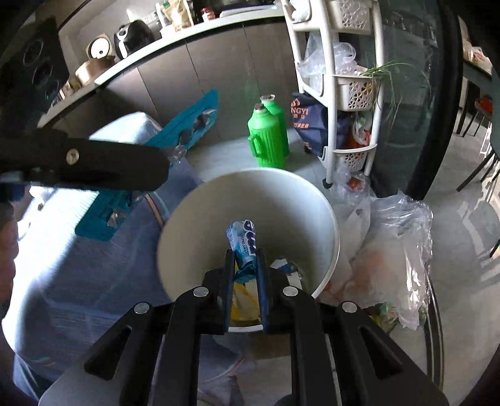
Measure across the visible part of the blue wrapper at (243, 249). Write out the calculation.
Actual size ≈ 4.2 cm
Opposite edges: (238, 220), (249, 280)
Size in pixels = √((249 - 238)² + (280 - 220)²) = 61 px
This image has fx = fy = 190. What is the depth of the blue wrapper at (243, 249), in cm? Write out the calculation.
Depth = focal length · actual size / size in pixels = 190 · 4.2 / 61 = 13.1 cm
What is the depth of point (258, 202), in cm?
28.3
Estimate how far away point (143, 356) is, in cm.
4.5
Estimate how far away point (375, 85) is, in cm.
40.8
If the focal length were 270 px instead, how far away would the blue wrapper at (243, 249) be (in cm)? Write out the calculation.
Depth = focal length · actual size / size in pixels = 270 · 4.2 / 61 = 18.6 cm
